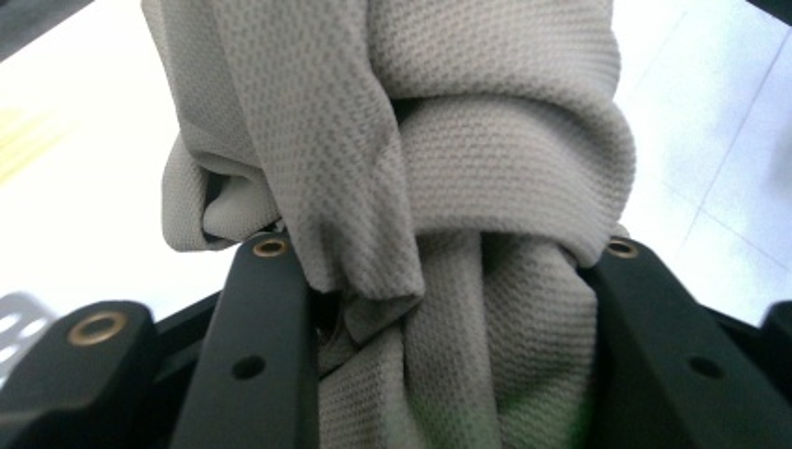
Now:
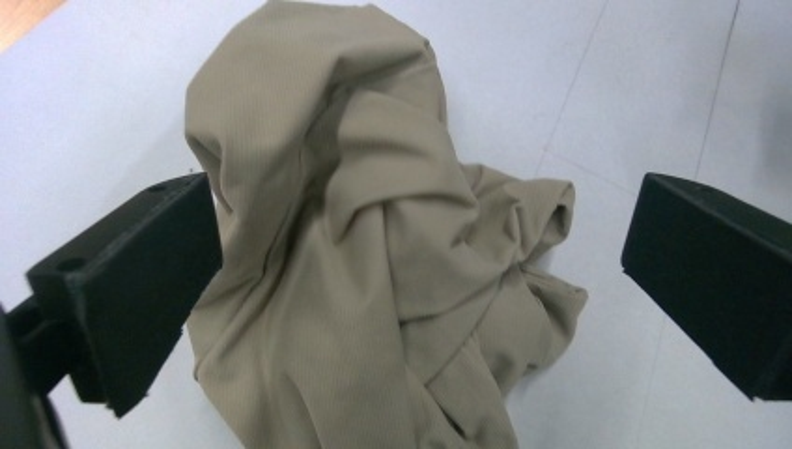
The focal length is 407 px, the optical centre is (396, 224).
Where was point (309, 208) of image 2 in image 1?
hidden
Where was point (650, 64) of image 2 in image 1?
[696, 88]
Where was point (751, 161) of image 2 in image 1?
[761, 175]
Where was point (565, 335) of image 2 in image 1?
hidden
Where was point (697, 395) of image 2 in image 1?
hidden
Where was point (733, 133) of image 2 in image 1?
[751, 152]
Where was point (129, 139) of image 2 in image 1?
hidden
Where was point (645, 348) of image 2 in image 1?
hidden
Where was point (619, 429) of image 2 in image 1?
hidden
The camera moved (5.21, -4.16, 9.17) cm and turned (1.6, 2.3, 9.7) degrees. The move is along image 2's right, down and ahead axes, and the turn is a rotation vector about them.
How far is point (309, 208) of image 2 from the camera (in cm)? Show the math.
In image 1: hidden, so can't triangulate
Depth by eye ≈ 15.9 cm
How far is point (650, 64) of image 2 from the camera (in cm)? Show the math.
In image 1: (696, 88)
Lens distortion: small
Without the rotation = (696, 88) rotated by (-1.6, -2.3, -9.7) degrees = (644, 59)
Shift in x = 644 - 650 = -6 px, too small to triangulate
Depth by eye ≈ 28.2 cm
